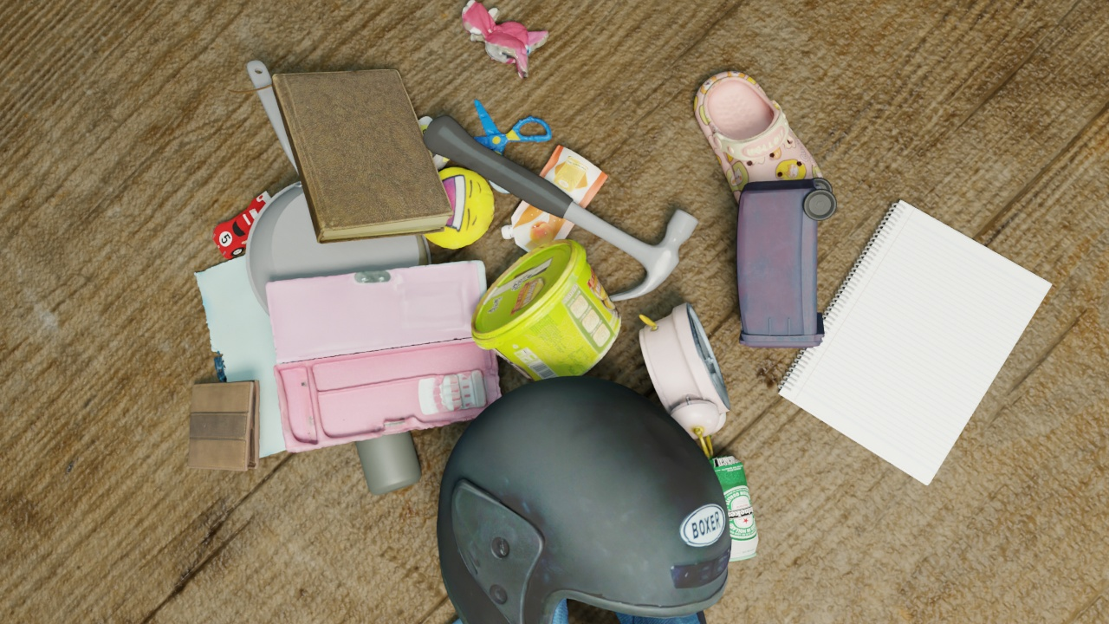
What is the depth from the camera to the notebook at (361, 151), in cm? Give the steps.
Edge pixels: (248, 64), (445, 225)
True span parallel to the image plane ≈ 27.5 cm
Apparent span = √((445 − 248)² + (225 − 64)²) = 254 px
Focal length ≈ 800 px
Depth = focal length × true span / apparent span = 800 × 27.5 / 254 = 86.6 cm
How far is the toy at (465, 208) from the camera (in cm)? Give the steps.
Edge pixels: (470, 170), (451, 249)
True span parallel to the image plane ≈ 9.3 cm
Apparent span = √((470 − 451)² + (249 − 170)²) = 81 px
Depth = focal length × true span / apparent span = 800 × 9.3 / 81 = 91.9 cm
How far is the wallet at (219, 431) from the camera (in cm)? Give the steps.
Edge pixels: (223, 382), (223, 469)
True span parallel to the image plane ≈ 9.8 cm
Apparent span = 469 − 382 = 87 px
Depth = focal length × true span / apparent span = 800 × 9.8 / 87 = 90.1 cm
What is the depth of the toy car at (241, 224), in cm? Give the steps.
Edge pixels: (213, 240), (270, 198)
True span parallel to the image plane ≈ 8.4 cm
Apparent span = √((270 − 213)² + (240 − 198)²) = 71 px
Depth = focal length × true span / apparent span = 800 × 8.4 / 71 = 94.6 cm
